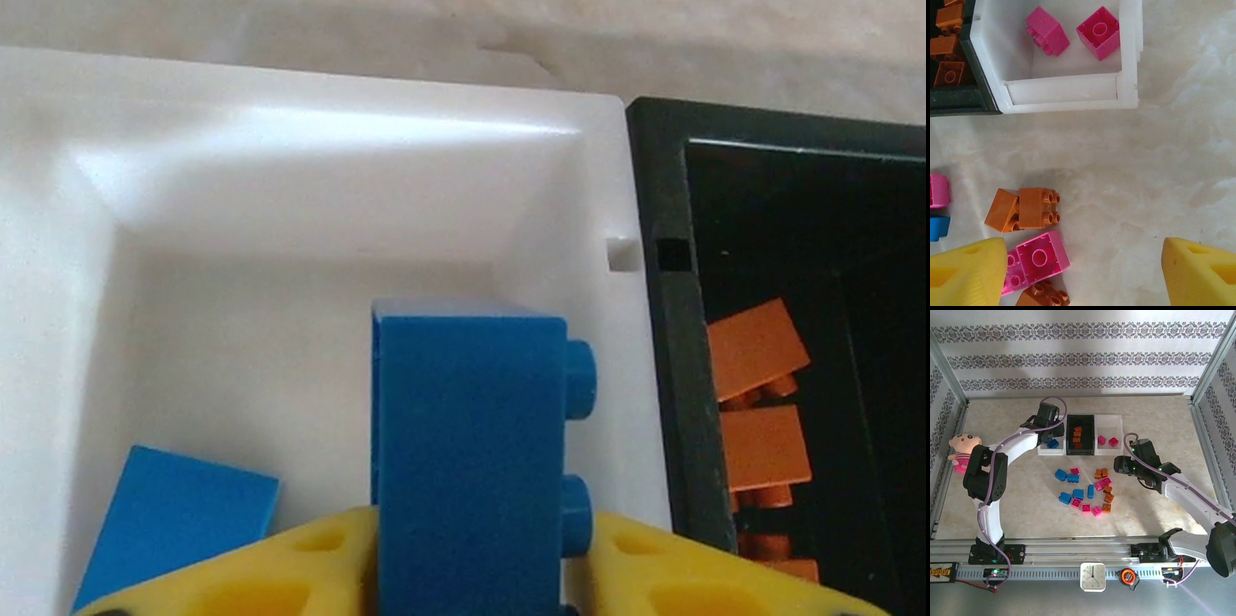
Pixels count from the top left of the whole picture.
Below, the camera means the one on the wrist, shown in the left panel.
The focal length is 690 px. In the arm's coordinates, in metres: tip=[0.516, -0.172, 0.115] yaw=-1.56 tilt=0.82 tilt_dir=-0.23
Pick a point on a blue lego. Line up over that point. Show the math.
Blue lego: pixel (469, 428)
Going straight down, the gripper lands at: (480, 544)
Error right in the picture ≈ -0.008 m
Error up in the picture ≈ 0.011 m
Picture right, in the arm's axes = (cos(yaw), sin(yaw)) = (cos(-1.56), sin(-1.56)) = (0.011, -1.000)
Picture up, in the arm's axes = (-sin(yaw), cos(yaw)) = (1.000, 0.011)
Move = error right · picture right + error up · picture up = -0.008 · (0.011, -1.000) + 0.011 · (1.000, 0.011) = (0.011, 0.008) m
Goal = tip + move = (0.516, -0.172) + (0.011, 0.008) = (0.527, -0.164) m
Length of the move = √(0.011² + 0.008²) = 0.014 m
Lined up to begin with (within 0.02 m)? 0.014 < 0.02, so yes
